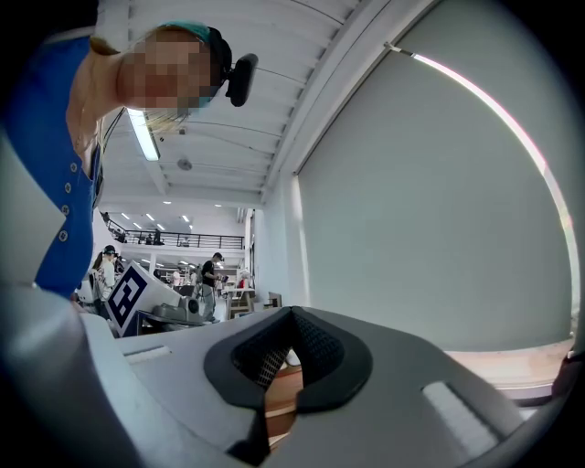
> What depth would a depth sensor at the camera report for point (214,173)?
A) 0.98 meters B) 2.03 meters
B) 2.03 meters
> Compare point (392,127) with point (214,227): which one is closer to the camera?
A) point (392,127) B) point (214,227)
A) point (392,127)
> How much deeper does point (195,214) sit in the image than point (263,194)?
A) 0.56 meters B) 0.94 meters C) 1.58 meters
B) 0.94 meters
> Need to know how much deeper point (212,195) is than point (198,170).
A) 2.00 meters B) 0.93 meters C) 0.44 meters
C) 0.44 meters
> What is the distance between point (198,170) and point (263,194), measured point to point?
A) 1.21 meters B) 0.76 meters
A) 1.21 meters
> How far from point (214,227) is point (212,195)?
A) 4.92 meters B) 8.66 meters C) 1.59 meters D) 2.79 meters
C) 1.59 meters
